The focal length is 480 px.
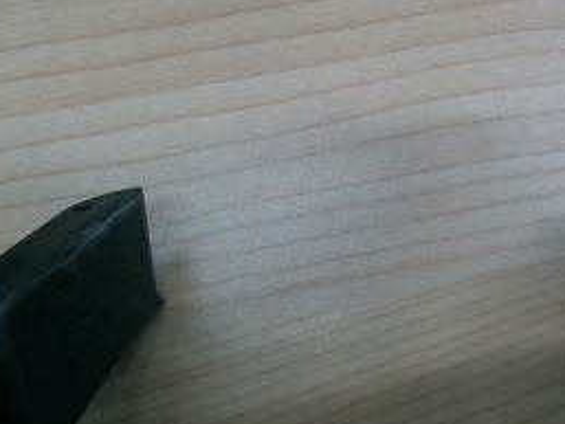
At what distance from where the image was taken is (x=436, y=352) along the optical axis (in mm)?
92

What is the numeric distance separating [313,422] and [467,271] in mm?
43

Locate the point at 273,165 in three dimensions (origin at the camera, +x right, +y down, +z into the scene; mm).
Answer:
(-2, -11, 112)

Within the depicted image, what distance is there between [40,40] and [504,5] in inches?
4.96

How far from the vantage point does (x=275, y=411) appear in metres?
0.092

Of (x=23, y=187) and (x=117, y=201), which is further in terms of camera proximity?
(x=23, y=187)

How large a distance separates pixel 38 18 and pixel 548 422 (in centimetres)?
15.7

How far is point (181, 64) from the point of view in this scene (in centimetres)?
12.6

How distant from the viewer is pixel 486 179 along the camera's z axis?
10.4cm

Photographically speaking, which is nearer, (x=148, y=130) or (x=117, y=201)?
(x=117, y=201)

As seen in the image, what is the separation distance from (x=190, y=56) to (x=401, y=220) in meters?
0.070

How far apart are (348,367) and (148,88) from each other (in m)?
0.083

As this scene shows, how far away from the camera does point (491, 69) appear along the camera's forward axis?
0.115m

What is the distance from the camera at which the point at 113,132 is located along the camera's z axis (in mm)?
120

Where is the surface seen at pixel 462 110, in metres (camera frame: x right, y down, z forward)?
(0.044, -0.025, 0.112)

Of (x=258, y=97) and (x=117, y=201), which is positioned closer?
(x=117, y=201)

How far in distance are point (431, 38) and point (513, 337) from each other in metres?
0.077

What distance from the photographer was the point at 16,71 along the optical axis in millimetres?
130

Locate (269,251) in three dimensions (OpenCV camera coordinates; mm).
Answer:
(-2, 8, 104)

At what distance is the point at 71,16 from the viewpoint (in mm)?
136

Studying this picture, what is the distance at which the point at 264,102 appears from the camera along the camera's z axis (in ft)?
0.390
